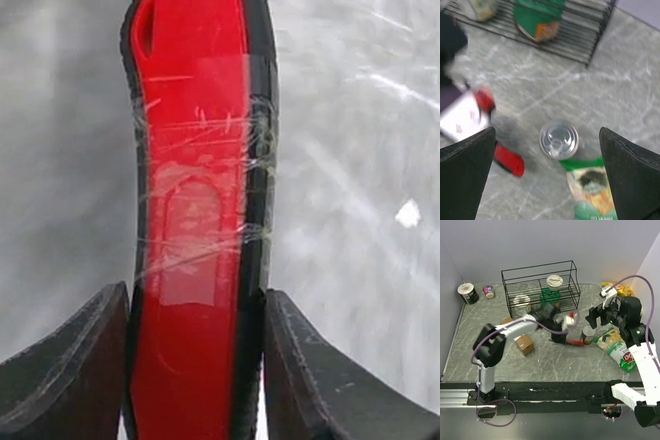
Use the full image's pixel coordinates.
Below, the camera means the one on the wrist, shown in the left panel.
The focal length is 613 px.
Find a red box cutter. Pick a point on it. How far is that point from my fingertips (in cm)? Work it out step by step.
Where the fingertips would meet: pixel (198, 304), depth ≈ 14.9 cm
Red box cutter: pixel (192, 167), depth ≈ 14.6 cm
Forward = object depth − fingertip depth = 14.6 − 14.9 = -0.3 cm
Right of the fingertips ≈ -0.1 cm
Down from the fingertips ≈ -3.3 cm
Total distance = √(forward² + right² + down²) = √((-0.3)² + (-0.1)² + (-3.3)²) = 3.3 cm
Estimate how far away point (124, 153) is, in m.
0.226
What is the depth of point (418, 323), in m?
0.250
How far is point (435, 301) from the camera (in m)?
0.252
